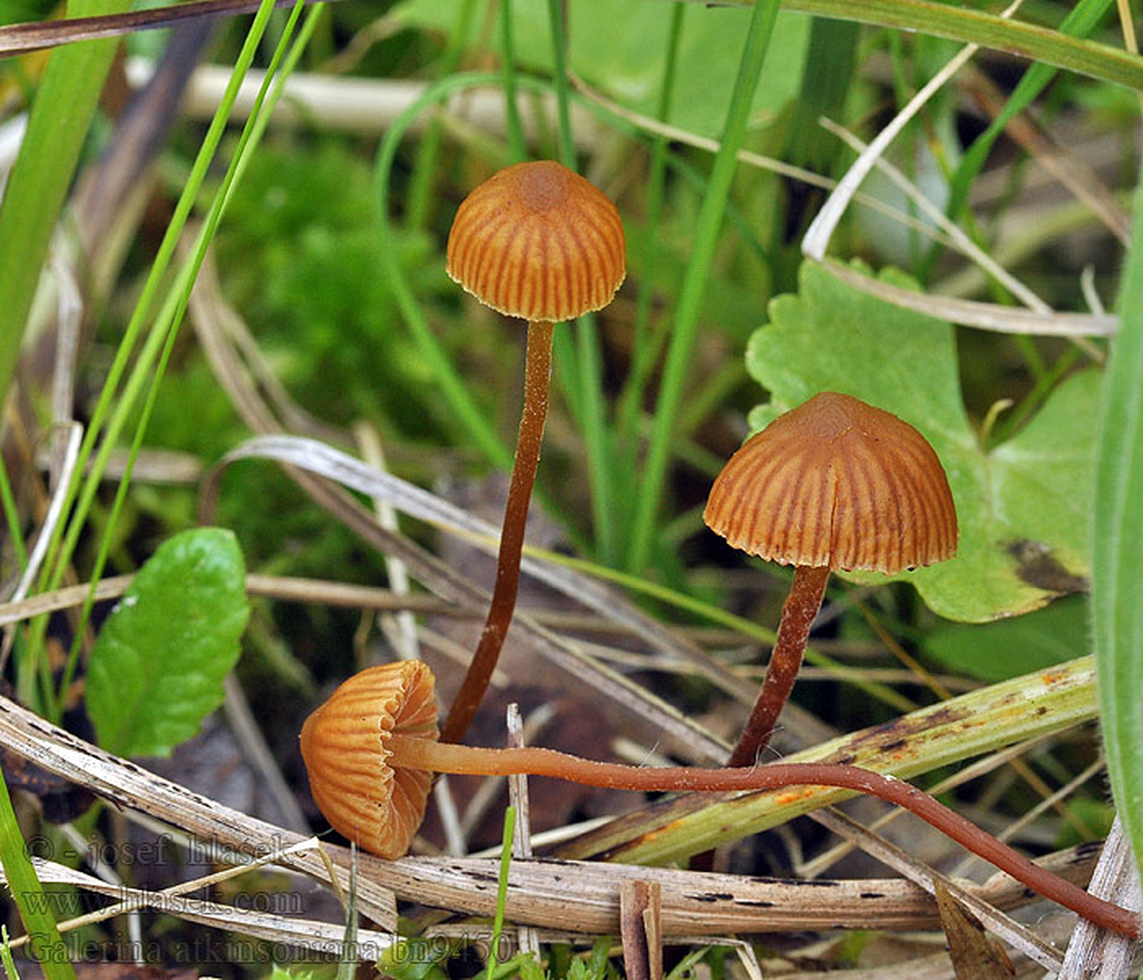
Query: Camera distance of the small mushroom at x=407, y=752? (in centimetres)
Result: 11.2
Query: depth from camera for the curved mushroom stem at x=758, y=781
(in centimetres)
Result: 11.0
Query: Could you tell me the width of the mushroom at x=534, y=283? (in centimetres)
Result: 1.0
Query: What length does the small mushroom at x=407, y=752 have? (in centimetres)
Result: 5.2
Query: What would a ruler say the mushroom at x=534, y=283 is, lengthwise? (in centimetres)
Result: 3.4
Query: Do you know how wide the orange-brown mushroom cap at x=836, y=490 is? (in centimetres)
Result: 1.3
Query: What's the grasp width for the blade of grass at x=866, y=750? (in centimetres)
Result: 0.4
